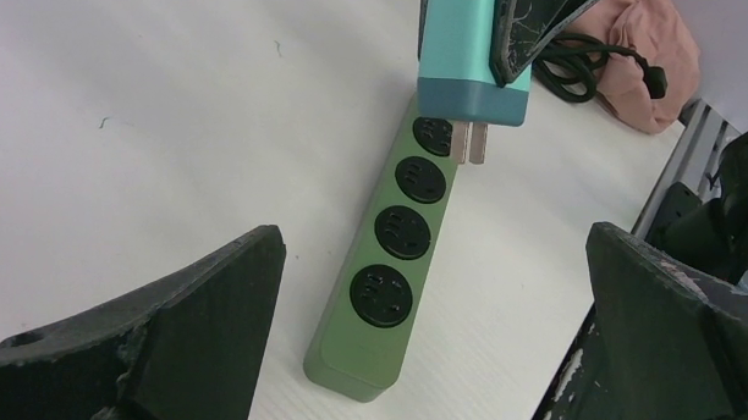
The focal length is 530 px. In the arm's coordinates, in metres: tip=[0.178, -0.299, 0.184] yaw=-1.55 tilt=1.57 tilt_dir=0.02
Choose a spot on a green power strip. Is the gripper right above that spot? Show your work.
Green power strip: at (359, 343)
Where the gripper would land: (290, 399)
Error right in the picture ≈ 0.024 m
Error up in the picture ≈ 0.023 m
Picture right, in the arm's axes = (cos(yaw), sin(yaw)) = (cos(-1.55), sin(-1.55)) = (0.021, -1.000)
Picture up, in the arm's axes = (-sin(yaw), cos(yaw)) = (1.000, 0.021)
Move = error right · picture right + error up · picture up = 0.024 · (0.021, -1.000) + 0.023 · (1.000, 0.021) = (0.024, -0.024) m
Goal = tip + move = (0.178, -0.299) + (0.024, -0.024) = (0.202, -0.323) m
Length of the move = √(0.024² + (-0.024)²) = 0.034 m
Lined up (within 0.02 m)? 0.034 ≥ 0.02, so no
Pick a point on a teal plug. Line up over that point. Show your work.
Teal plug: at (461, 97)
Where the gripper would land: (290, 399)
Error right in the picture ≈ 0.004 m
Error up in the picture ≈ 0.049 m
Picture right, in the arm's axes = (cos(yaw), sin(yaw)) = (cos(-1.55), sin(-1.55)) = (0.021, -1.000)
Picture up, in the arm's axes = (-sin(yaw), cos(yaw)) = (1.000, 0.021)
Move = error right · picture right + error up · picture up = 0.004 · (0.021, -1.000) + 0.049 · (1.000, 0.021) = (0.049, -0.003) m
Goal = tip + move = (0.178, -0.299) + (0.049, -0.003) = (0.227, -0.302) m
Length of the move = √(0.049² + (-0.003)²) = 0.049 m
Already lined up (within 0.02 m)? 0.049 ≥ 0.02, so no
